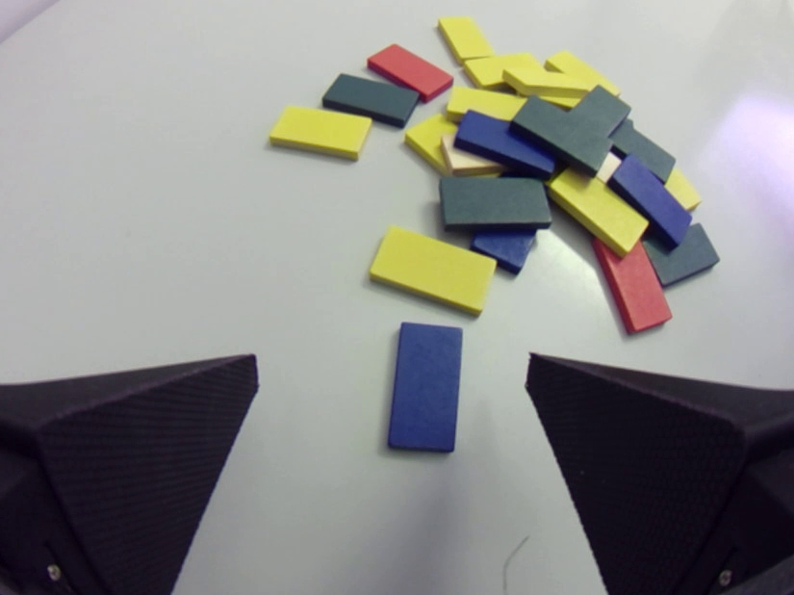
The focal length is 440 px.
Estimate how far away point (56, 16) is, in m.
0.276
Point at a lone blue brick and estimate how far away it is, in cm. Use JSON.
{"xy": [425, 386], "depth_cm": 13.6}
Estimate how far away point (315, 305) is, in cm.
15.3
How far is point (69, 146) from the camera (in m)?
0.192
